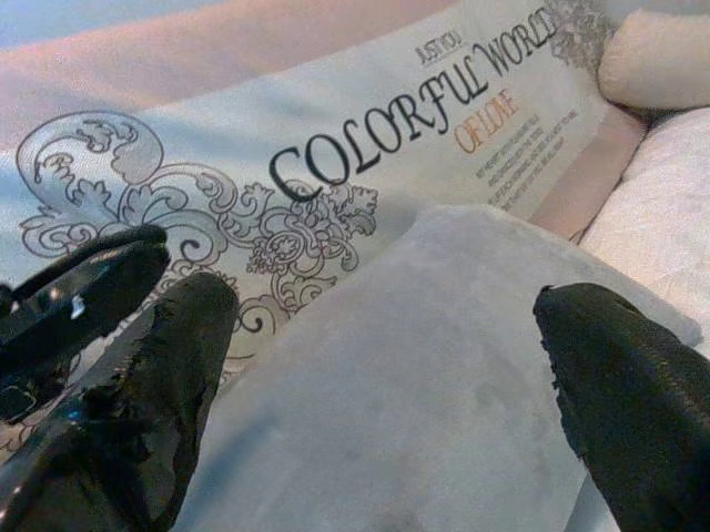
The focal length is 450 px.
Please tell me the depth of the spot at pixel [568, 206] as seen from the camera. 66.1 cm
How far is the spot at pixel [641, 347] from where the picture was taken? 7.1 cm
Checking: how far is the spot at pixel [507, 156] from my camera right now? 63.5 cm
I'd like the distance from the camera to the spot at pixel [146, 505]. 6.4 cm
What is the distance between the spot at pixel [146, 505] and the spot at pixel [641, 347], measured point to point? 7.8 cm
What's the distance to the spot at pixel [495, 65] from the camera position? 68.9 cm
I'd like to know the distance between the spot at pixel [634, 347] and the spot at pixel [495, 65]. 71.6 cm
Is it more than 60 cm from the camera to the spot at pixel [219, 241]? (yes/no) no
